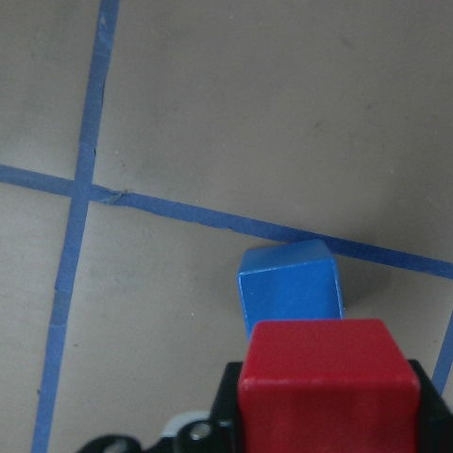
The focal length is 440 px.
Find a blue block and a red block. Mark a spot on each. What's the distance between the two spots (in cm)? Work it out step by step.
Blue block: pixel (288, 282), depth ≈ 21.2 cm
Red block: pixel (327, 386), depth ≈ 12.5 cm
Difference in the image plane ≈ 2.2 cm
Depth difference = 21.2 − 12.5 = 8.7 cm
Distance = √(difference in the image plane² + depth difference²) = √(2.2² + 8.7²) = 9.0 cm
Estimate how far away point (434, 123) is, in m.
0.252
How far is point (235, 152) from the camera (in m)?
0.250
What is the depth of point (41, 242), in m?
0.253
